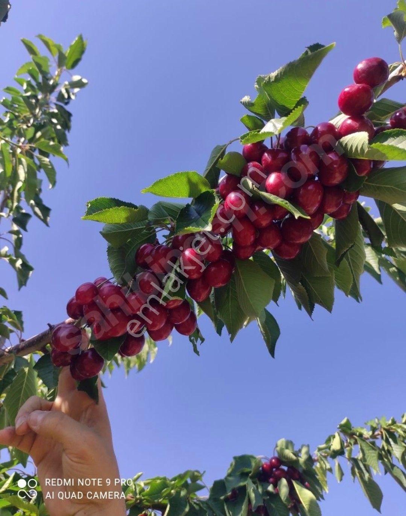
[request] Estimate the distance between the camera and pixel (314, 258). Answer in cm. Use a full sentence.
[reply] The image puts pixel (314, 258) at a depth of 44.4 cm.
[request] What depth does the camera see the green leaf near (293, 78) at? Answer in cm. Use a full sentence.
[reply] The green leaf near (293, 78) is at a depth of 39.6 cm.
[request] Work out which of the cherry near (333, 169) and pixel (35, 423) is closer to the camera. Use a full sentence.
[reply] Depth-wise, of the cherry near (333, 169) and pixel (35, 423), the nearer is the cherry near (333, 169).
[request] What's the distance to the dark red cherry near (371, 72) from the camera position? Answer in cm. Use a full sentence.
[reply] The distance from the camera to the dark red cherry near (371, 72) comes out to 42.0 cm.
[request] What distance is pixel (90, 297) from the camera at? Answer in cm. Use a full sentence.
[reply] From the lens, pixel (90, 297) is about 43.3 cm away.
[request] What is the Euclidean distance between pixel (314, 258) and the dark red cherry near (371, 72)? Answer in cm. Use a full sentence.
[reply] The segment joining pixel (314, 258) and the dark red cherry near (371, 72) has a length of 14.8 cm.
